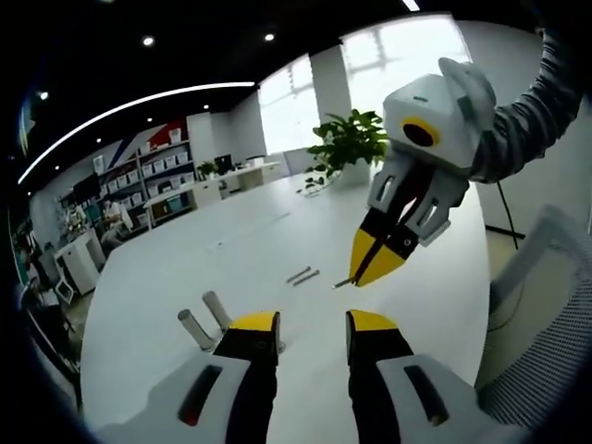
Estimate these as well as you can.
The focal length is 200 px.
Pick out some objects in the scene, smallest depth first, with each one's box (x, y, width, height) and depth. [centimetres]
- metal cylinder: [178, 309, 37, 43]; 17.7 cm
- metal cylinder: [203, 291, 29, 42]; 20.7 cm
- green potted plant: [304, 109, 84, 82]; 78.9 cm
- green potted plant: [197, 161, 20, 18]; 289.0 cm
- white storage box: [142, 164, 12, 14]; 337.5 cm
- white storage box: [168, 129, 13, 14]; 368.1 cm
- white storage box: [182, 172, 13, 11]; 394.8 cm

